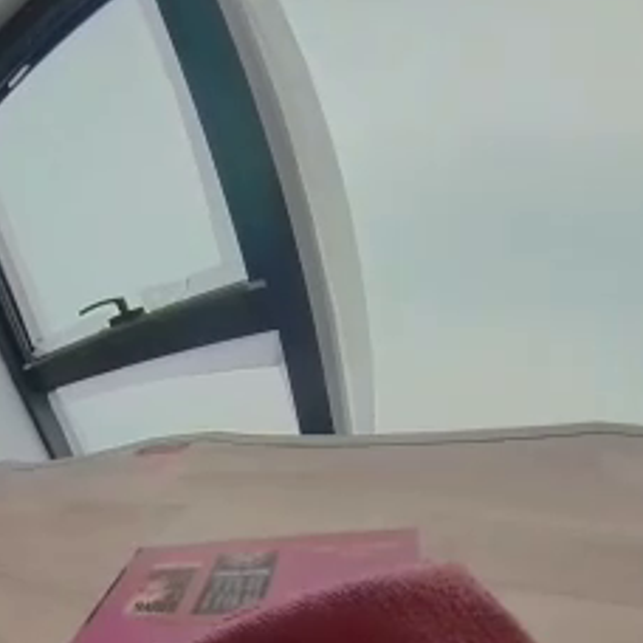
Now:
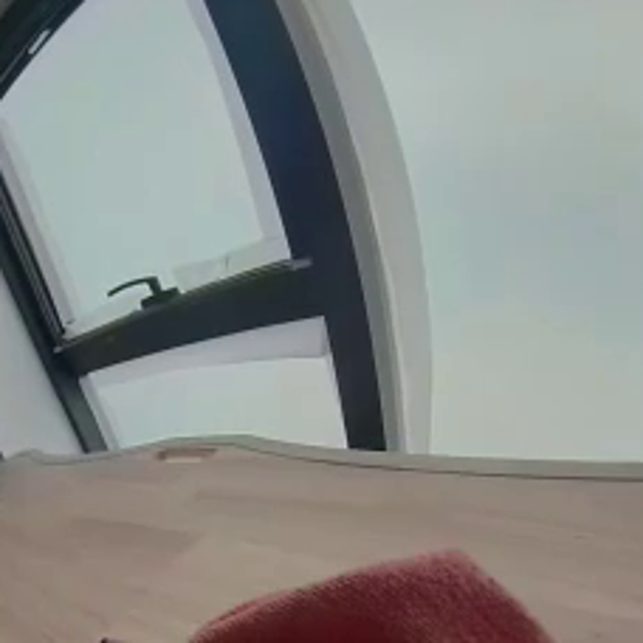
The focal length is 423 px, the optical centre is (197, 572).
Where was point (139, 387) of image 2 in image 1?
[105, 400]
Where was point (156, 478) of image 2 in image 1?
[136, 472]
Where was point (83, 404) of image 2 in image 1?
[51, 418]
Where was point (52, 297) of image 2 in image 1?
[22, 317]
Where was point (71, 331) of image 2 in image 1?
[41, 349]
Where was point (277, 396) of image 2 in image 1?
[235, 399]
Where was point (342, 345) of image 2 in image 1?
[294, 354]
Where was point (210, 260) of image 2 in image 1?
[173, 282]
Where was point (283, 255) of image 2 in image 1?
[240, 277]
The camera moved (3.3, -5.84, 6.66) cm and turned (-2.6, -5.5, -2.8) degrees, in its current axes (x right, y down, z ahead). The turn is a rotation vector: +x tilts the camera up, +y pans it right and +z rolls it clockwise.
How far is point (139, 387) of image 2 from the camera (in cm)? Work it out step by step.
Same point in image 1: (105, 400)
Lens distortion: too large to triangulate
Depth ~ 113.3 cm
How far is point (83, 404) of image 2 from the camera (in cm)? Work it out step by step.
Same point in image 1: (51, 418)
Lens distortion: too large to triangulate
Depth ~ 126.8 cm
